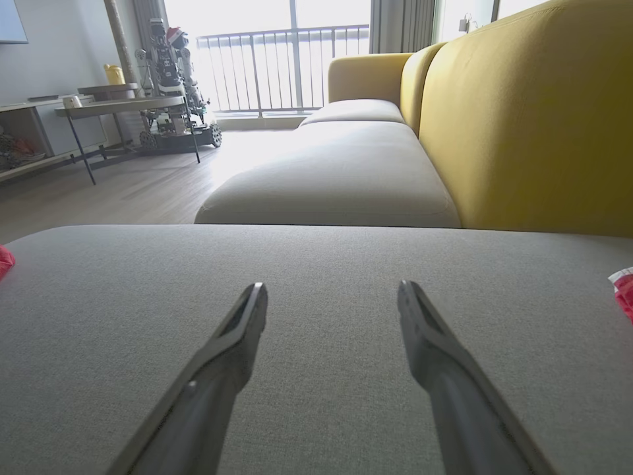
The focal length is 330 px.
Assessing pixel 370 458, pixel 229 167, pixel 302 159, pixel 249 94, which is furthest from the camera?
pixel 249 94

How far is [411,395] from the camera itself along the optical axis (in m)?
0.208

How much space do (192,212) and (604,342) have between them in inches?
57.90

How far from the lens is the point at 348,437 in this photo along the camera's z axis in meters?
0.190

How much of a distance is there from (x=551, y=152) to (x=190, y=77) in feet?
8.170

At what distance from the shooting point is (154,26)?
2236 mm

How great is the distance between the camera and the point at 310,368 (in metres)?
0.233

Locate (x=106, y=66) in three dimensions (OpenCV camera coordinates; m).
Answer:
(-1.518, -1.234, 2.334)

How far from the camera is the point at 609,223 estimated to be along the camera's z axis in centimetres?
46.7

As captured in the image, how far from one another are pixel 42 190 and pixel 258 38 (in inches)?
83.11

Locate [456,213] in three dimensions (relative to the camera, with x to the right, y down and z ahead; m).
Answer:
(0.266, -0.046, 0.610)

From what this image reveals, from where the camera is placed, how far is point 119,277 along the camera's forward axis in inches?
14.33

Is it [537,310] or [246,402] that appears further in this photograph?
[537,310]

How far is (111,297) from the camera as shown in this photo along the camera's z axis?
0.330 meters

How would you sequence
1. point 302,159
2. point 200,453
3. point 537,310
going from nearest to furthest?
point 200,453
point 537,310
point 302,159

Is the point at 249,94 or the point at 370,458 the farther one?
the point at 249,94

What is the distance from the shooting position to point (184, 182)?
6.119ft

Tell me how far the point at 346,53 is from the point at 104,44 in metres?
2.008

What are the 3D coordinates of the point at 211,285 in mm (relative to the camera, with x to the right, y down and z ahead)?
(-105, 48, 332)

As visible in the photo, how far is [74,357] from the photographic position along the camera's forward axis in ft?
0.863

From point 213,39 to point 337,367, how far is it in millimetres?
3451

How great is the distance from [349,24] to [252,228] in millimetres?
2961

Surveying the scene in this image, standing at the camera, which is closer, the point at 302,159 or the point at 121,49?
the point at 302,159
